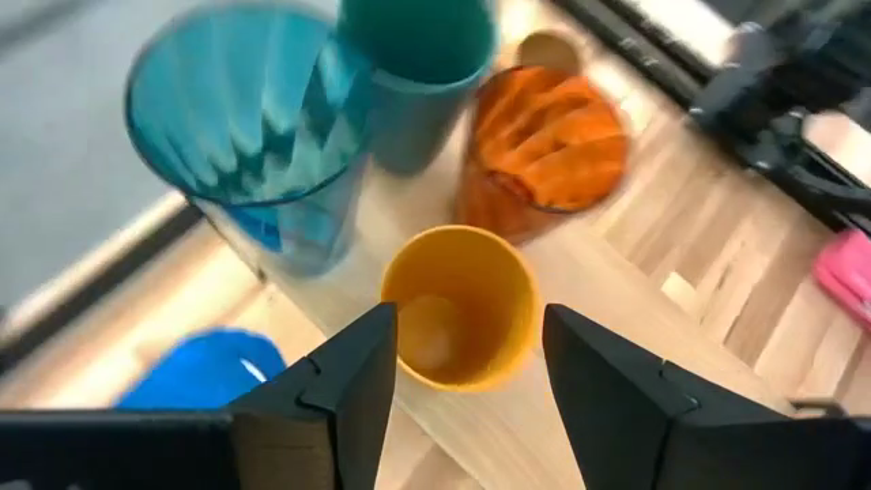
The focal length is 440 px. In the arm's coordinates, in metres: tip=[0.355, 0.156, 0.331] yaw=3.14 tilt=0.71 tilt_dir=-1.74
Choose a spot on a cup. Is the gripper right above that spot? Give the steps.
Cup: pixel (457, 285)
Spot straight below the gripper: (413, 379)
Gap right in the image ≈ 0.025 m
Gap up in the image ≈ 0.056 m
Image right, in the arm's axes = (cos(yaw), sin(yaw)) = (cos(3.14), sin(3.14)) = (-1.000, 0.002)
Image up, in the arm's axes = (-sin(yaw), cos(yaw)) = (-0.002, -1.000)
Move = gap right × image right + gap up × image up = 0.025 × (-1.000, 0.002) + 0.056 × (-0.002, -1.000) = (-0.025, -0.056) m
Target = tip + move = (0.355, 0.156) + (-0.025, -0.056) = (0.330, 0.100) m
Length of the move = √((-0.025)² + (-0.056)²) = 0.061 m
Lined up (within 0.02 m)? 0.061 ≥ 0.02, so no
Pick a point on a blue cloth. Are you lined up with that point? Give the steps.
Blue cloth: pixel (200, 376)
Spot straight below the gripper: (413, 379)
Gap right in the image ≈ -0.182 m
Gap up in the image ≈ 0.010 m
Image right, in the arm's axes = (cos(yaw), sin(yaw)) = (cos(3.14), sin(3.14)) = (-1.000, 0.002)
Image up, in the arm's axes = (-sin(yaw), cos(yaw)) = (-0.002, -1.000)
Move = gap right × image right + gap up × image up = -0.182 × (-1.000, 0.002) + 0.010 × (-0.002, -1.000) = (0.182, -0.010) m
Target = tip + move = (0.355, 0.156) + (0.182, -0.010) = (0.537, 0.146) m
Length of the move = √(0.182² + (-0.010)²) = 0.182 m
Lined up (within 0.02 m)? 0.182 ≥ 0.02, so no
